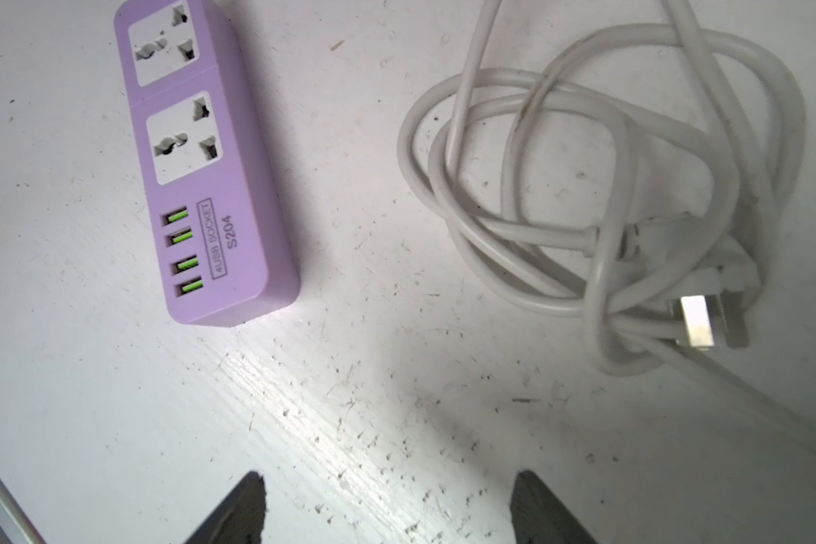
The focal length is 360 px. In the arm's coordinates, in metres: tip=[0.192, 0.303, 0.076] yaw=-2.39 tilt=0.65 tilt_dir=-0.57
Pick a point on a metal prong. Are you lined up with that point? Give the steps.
Metal prong: at (694, 303)
Going straight down, the gripper lands at: (415, 429)
Offset right in the image ≈ 0.101 m
Offset up in the image ≈ 0.048 m
Image right, in the arm's axes = (cos(yaw), sin(yaw)) = (cos(-2.39), sin(-2.39)) = (-0.731, -0.683)
Image up, in the arm's axes = (-sin(yaw), cos(yaw)) = (0.683, -0.731)
Move = offset right * image right + offset up * image up = 0.101 * (-0.731, -0.683) + 0.048 * (0.683, -0.731) = (-0.041, -0.104) m
Target = tip + move = (0.192, 0.303) + (-0.041, -0.104) = (0.151, 0.199) m
Distance to move = sqrt((-0.041)^2 + (-0.104)^2) = 0.112 m
Lined up (within 0.02 m)? 0.112 >= 0.02, so no
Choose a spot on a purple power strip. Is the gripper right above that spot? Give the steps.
Purple power strip: at (230, 278)
Going straight down, the gripper lands at: (415, 429)
Offset right in the image ≈ -0.074 m
Offset up in the image ≈ 0.060 m
Image right, in the arm's axes = (cos(yaw), sin(yaw)) = (cos(-2.39), sin(-2.39)) = (-0.731, -0.683)
Image up, in the arm's axes = (-sin(yaw), cos(yaw)) = (0.683, -0.731)
Move = offset right * image right + offset up * image up = -0.074 * (-0.731, -0.683) + 0.060 * (0.683, -0.731) = (0.095, 0.007) m
Target = tip + move = (0.192, 0.303) + (0.095, 0.007) = (0.287, 0.310) m
Distance to move = sqrt(0.095^2 + 0.007^2) = 0.095 m
Lined up (within 0.02 m)? 0.095 >= 0.02, so no
